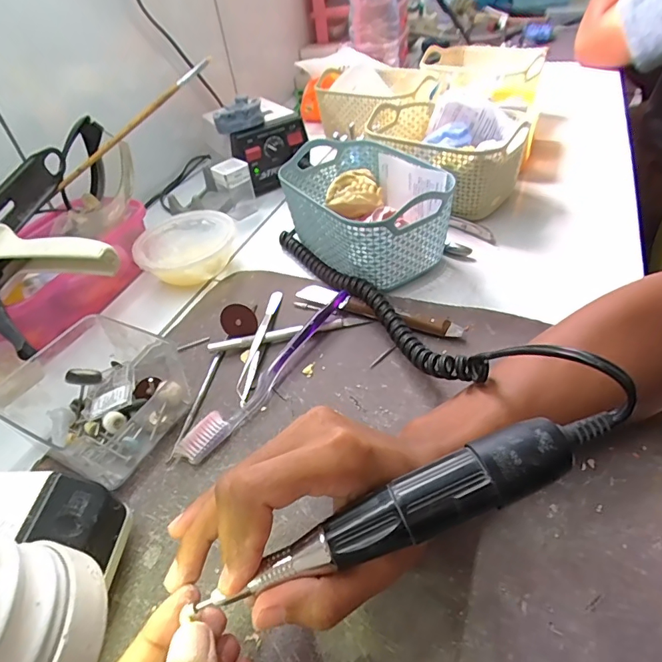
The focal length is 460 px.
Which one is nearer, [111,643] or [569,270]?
[111,643]

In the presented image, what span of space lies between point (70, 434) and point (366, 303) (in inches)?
9.71

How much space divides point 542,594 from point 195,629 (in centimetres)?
17.1

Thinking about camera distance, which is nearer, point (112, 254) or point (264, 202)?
point (112, 254)

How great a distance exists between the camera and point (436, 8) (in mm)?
1014

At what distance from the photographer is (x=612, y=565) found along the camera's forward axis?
24.1 cm

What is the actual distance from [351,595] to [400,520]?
3.7 cm

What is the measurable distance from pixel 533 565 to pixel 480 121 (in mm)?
456

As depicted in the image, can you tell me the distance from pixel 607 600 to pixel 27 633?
25.0cm

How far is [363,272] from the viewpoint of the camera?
1.340 ft

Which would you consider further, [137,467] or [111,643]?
[137,467]

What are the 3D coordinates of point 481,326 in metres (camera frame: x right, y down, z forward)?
(0.124, -0.004, 0.376)

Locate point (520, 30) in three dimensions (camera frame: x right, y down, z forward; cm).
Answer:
(39.9, -63.3, 96.3)

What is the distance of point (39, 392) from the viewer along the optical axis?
328 millimetres

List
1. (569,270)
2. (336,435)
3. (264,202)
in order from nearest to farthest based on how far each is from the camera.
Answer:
1. (336,435)
2. (569,270)
3. (264,202)

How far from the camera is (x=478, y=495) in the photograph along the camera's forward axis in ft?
0.596

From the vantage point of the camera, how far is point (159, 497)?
0.299m

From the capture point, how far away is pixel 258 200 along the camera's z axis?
578mm

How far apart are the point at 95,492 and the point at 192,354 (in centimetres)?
16.1

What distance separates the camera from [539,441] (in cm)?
18.6

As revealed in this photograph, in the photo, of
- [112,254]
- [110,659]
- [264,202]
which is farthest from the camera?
[264,202]

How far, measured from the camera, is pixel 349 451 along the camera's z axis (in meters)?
0.195

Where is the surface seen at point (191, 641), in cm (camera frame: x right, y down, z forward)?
(-5.5, 12.3, 18.1)
